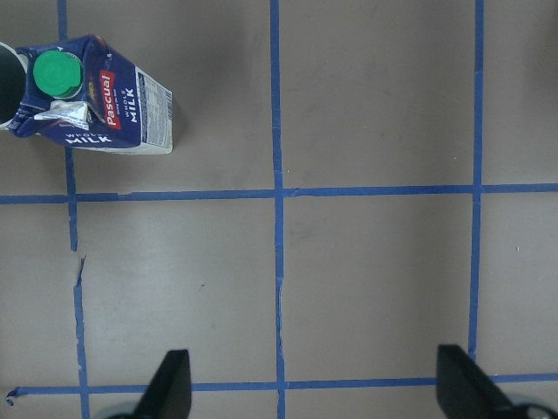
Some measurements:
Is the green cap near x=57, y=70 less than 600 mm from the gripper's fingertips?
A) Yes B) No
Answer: A
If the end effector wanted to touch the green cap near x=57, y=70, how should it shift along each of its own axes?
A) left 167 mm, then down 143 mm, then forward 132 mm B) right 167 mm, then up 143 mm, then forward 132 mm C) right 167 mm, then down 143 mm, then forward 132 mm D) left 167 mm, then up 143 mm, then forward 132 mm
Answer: D
